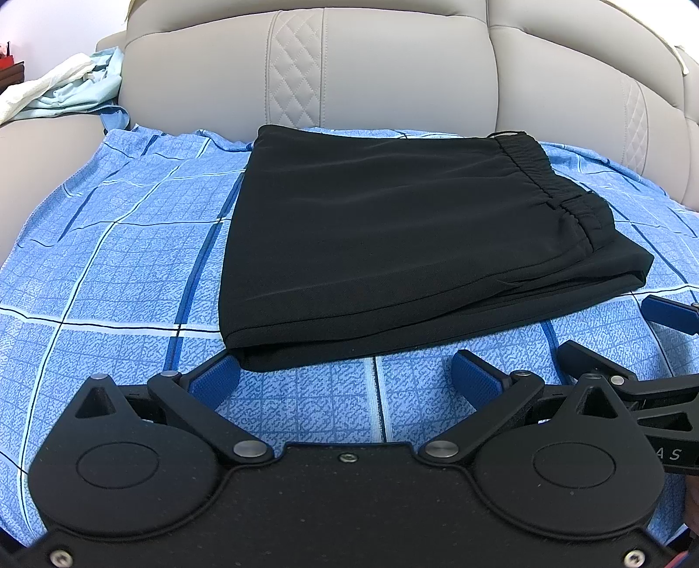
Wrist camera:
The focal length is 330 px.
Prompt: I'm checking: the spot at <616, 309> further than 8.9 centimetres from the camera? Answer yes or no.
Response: yes

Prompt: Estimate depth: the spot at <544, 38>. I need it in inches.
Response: 16.1 inches

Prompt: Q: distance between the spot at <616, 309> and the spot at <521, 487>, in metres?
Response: 0.205 metres

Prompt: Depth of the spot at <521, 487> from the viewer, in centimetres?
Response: 4.4 centimetres

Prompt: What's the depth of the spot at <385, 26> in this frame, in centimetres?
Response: 39.9 centimetres

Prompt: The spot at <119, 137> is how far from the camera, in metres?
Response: 0.382 metres

